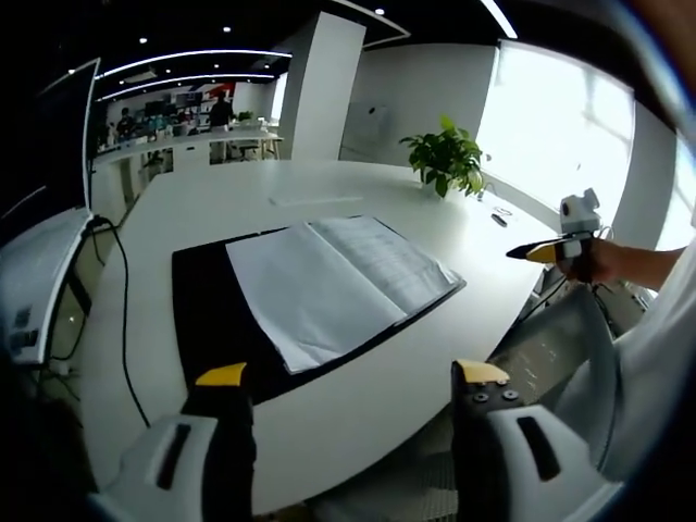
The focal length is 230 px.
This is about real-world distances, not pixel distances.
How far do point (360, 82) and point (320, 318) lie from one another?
4242 mm

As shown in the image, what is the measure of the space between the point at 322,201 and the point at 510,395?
2.102ft

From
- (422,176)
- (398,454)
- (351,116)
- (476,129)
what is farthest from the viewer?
(351,116)

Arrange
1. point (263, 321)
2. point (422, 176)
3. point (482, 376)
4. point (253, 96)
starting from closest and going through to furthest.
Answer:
point (482, 376)
point (263, 321)
point (422, 176)
point (253, 96)

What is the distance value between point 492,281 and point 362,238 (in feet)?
1.042

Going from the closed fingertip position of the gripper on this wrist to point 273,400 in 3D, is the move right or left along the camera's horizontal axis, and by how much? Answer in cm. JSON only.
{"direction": "left", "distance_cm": 8.3}

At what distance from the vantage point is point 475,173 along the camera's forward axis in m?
0.862

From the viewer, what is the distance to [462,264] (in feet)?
1.621

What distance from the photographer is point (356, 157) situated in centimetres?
358.4

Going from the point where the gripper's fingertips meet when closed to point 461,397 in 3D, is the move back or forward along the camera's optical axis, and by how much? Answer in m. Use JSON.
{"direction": "back", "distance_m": 0.046}

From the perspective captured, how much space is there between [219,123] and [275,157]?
183.0cm

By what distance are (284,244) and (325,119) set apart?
112.91 inches

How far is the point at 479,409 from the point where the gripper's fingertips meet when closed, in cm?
7.0

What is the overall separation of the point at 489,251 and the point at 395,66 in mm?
3567

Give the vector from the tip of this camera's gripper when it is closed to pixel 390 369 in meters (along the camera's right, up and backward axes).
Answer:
(0.044, -0.071, -0.135)

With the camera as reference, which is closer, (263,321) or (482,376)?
(482,376)

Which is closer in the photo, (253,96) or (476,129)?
(476,129)

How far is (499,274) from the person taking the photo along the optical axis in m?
0.491

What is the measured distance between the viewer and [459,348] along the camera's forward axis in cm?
28.9

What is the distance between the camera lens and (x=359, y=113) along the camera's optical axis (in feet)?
10.172

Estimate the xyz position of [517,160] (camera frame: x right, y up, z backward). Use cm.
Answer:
(178.2, 108.4, -180.7)

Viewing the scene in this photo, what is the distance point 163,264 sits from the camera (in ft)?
1.012

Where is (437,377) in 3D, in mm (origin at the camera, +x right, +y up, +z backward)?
(108, -146, -246)

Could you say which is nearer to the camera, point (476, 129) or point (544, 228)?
point (544, 228)

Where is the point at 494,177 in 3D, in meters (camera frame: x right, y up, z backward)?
(1.551, 0.905, -2.016)

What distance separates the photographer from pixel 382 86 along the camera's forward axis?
9.254ft

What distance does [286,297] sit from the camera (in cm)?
31.3
